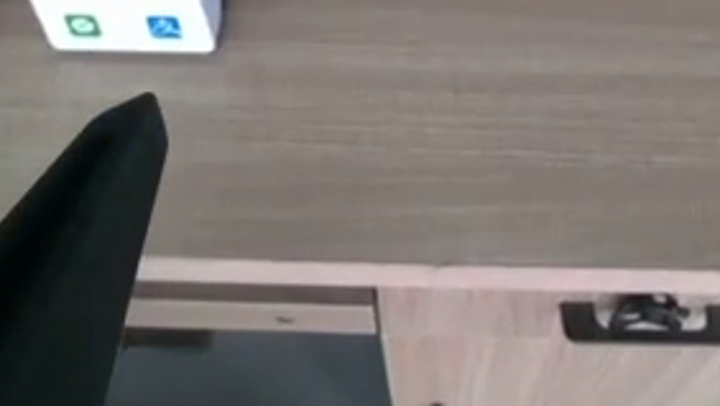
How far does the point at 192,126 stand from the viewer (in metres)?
0.453

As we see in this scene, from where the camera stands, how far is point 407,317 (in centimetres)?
51.6

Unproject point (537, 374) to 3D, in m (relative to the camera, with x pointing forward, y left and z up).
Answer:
(0.641, -0.138, -0.131)

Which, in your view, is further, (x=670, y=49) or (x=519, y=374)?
(x=519, y=374)

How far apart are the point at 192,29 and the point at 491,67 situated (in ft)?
0.549

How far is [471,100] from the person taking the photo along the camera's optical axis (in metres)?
0.453

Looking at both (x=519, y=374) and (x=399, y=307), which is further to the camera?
(x=519, y=374)

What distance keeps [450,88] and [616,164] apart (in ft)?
0.325

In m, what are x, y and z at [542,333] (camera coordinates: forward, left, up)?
(0.534, -0.118, -0.083)

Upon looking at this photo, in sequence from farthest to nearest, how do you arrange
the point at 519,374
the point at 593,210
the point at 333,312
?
1. the point at 519,374
2. the point at 333,312
3. the point at 593,210

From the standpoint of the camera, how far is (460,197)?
42.5cm

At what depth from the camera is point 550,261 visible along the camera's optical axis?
40.8 cm

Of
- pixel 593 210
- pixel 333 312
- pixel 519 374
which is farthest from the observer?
pixel 519 374

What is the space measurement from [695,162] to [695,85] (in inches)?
1.98

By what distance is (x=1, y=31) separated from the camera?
0.491 m

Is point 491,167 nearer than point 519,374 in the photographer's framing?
Yes

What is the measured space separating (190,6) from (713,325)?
1.153 ft

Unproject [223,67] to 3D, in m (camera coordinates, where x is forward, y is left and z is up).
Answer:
(0.471, 0.076, 0.077)

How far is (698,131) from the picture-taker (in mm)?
437

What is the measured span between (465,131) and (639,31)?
12.5 centimetres

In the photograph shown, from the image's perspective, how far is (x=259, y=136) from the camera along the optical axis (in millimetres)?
448

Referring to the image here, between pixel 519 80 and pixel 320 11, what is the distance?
124 mm

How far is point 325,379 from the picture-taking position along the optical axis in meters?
1.079
